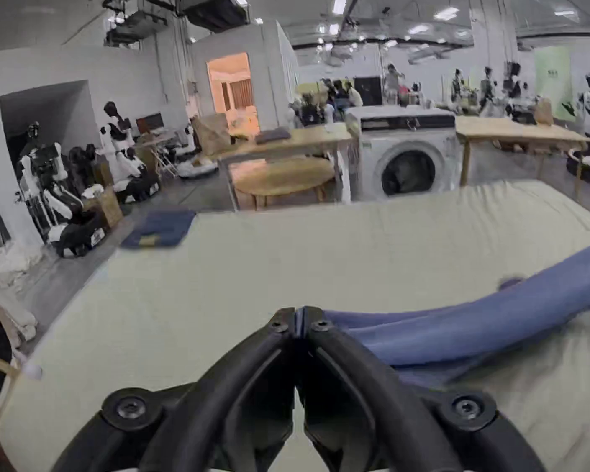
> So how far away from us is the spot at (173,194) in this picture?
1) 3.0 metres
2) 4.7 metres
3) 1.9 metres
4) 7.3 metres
1
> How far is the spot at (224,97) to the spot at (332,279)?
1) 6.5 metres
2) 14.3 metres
1
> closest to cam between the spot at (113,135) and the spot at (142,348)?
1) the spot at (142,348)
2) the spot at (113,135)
1
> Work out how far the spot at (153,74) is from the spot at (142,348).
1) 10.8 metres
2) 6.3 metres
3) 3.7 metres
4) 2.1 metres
2
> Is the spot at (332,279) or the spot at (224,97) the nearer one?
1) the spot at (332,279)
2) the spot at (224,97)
1
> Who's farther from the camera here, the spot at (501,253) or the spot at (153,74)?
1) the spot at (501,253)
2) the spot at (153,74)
2
